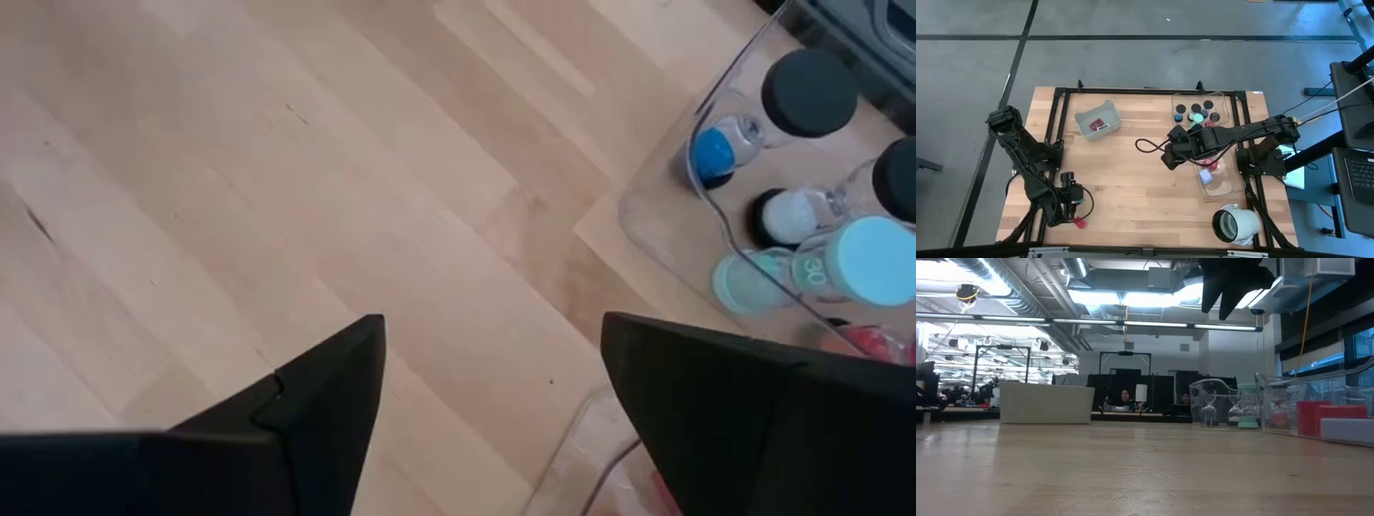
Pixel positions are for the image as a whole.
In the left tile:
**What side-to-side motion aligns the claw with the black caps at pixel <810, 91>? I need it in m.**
0.169 m to the right.

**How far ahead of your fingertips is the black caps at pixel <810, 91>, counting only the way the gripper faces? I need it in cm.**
15.3 cm.

